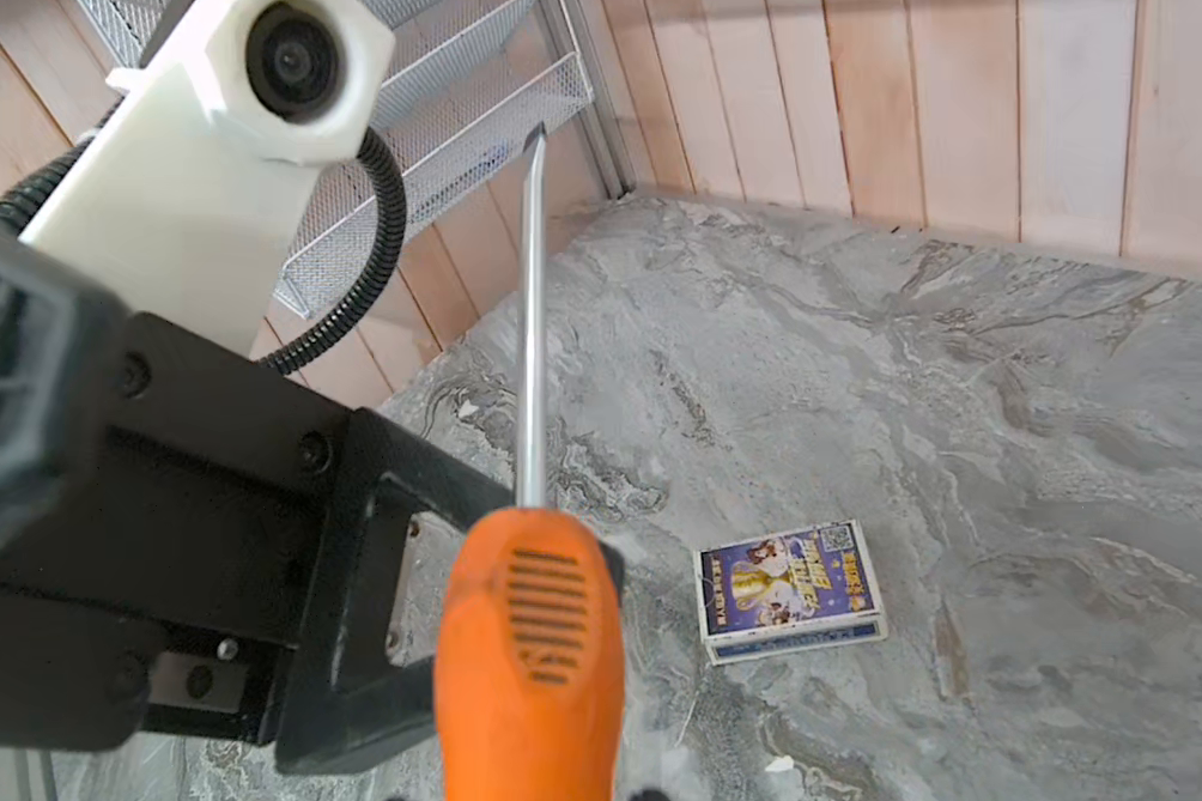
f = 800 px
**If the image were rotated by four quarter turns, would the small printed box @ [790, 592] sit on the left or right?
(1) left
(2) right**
2

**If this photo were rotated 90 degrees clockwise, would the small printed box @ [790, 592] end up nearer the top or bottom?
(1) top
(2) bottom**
2

